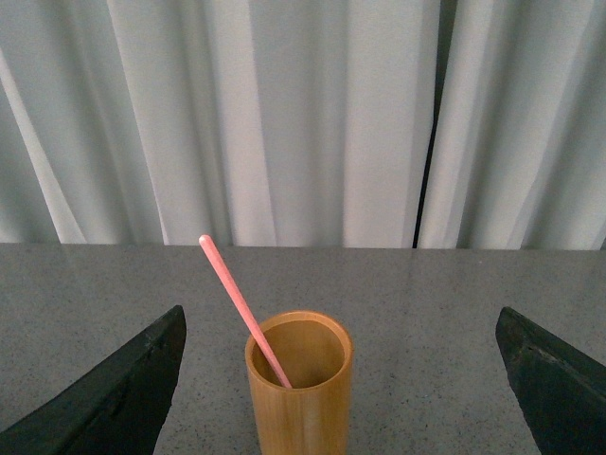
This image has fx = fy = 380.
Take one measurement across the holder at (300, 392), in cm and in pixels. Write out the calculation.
True size ≈ 7.2 cm
Edge pixels: (249, 382), (350, 382)
Size in the image = 350 − 249 = 101 px
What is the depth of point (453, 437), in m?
0.349
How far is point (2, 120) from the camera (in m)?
0.578
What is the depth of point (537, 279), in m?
0.563
